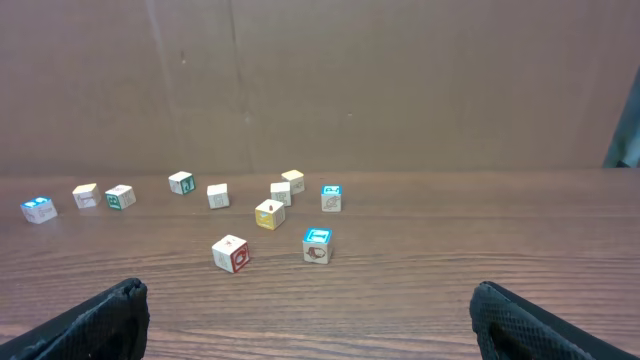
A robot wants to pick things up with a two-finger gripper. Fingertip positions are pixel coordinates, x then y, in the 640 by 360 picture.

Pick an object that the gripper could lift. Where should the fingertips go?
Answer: [[309, 204], [354, 202]]

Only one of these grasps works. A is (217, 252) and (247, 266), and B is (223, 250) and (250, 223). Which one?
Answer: A

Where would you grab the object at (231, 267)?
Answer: [[202, 274], [251, 242]]

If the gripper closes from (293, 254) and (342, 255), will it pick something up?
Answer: Yes

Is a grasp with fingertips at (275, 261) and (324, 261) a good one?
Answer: No

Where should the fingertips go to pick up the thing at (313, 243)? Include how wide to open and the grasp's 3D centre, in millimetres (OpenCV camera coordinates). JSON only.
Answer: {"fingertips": [[298, 248], [340, 253]], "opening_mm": 54, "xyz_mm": [3, 89, 400]}

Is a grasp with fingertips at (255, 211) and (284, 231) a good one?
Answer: Yes

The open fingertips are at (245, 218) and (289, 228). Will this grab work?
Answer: Yes

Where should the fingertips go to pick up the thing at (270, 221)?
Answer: [[257, 227], [286, 212]]

